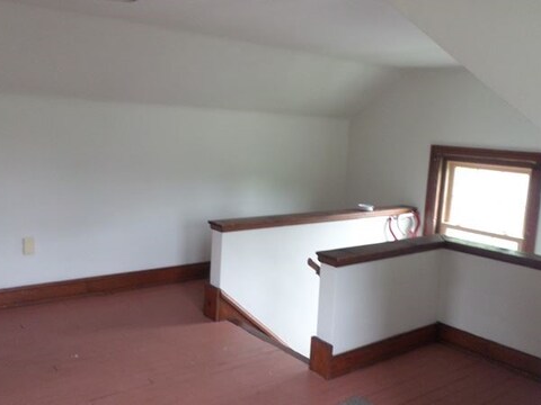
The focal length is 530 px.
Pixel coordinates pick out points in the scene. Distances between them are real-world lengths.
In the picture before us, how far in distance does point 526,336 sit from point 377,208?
86.5 inches

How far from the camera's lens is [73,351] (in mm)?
3319

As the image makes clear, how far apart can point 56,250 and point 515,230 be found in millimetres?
3959

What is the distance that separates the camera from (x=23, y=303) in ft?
13.2

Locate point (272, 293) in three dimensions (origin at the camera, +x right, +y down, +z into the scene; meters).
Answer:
(0.01, 0.74, 4.31)

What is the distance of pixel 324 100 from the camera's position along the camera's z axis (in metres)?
5.45

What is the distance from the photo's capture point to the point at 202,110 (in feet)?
15.9

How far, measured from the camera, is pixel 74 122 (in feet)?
13.6

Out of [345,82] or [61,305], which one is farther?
[345,82]

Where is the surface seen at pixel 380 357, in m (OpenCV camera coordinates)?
(0.70, 0.98, 3.35)

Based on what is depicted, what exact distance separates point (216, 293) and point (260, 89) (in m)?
1.97

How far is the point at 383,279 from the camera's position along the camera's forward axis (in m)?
3.33

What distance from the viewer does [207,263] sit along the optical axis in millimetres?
5031

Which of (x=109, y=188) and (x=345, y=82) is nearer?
(x=109, y=188)

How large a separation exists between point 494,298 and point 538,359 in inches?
17.1

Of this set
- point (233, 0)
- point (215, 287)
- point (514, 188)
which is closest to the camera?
point (233, 0)

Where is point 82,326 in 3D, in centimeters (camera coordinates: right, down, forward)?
(-131, 87, 370)

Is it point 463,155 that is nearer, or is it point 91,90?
point 91,90

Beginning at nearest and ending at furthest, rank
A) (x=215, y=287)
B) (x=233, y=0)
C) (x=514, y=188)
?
(x=233, y=0), (x=215, y=287), (x=514, y=188)

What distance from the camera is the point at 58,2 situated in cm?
313

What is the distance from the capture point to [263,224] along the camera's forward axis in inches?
162

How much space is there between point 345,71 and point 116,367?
3.39 metres

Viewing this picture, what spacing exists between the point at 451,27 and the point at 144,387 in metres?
2.34
